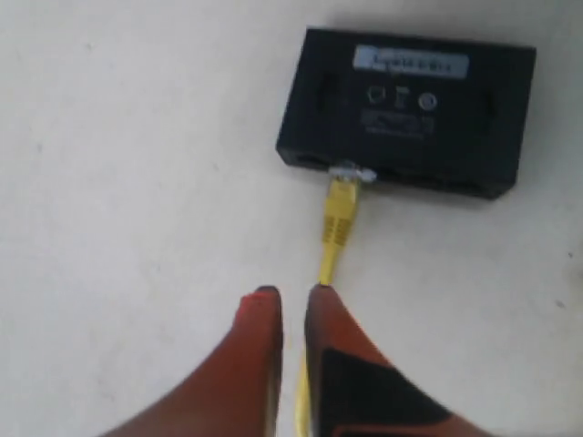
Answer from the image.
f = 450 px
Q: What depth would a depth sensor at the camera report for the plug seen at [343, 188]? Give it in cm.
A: Roughly 16.3 centimeters.
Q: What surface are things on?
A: A plain, whitish flat surface
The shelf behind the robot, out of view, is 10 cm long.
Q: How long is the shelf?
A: 10 cm
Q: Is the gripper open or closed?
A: The gripper is nearly closed, with a small gap between its fingertips.
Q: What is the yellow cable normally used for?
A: It is normally used to carry data between network devices.
